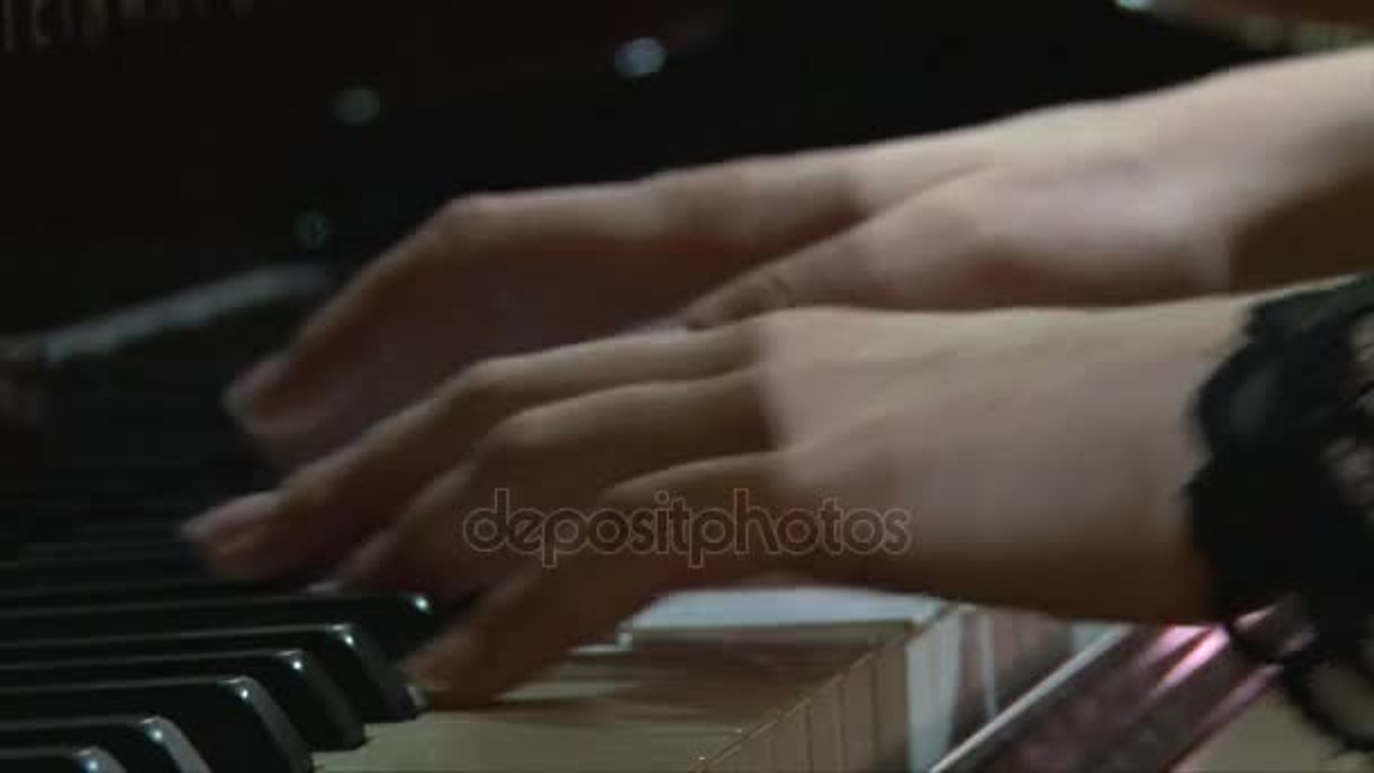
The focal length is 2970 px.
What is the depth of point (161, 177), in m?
0.739
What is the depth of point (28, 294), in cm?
68.4
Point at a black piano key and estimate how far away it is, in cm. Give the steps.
Position in the image: (107, 550)
Endpoints: (23, 548), (195, 550)
Span in pixels = sqrt((195 - 23)**2 + (550 - 548)**2) = 172 px
True span ~ 3.5 cm
Distance = focal length * true span / span in pixels = 2970 * 3.5 / 172 = 60.4 cm
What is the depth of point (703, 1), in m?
0.870
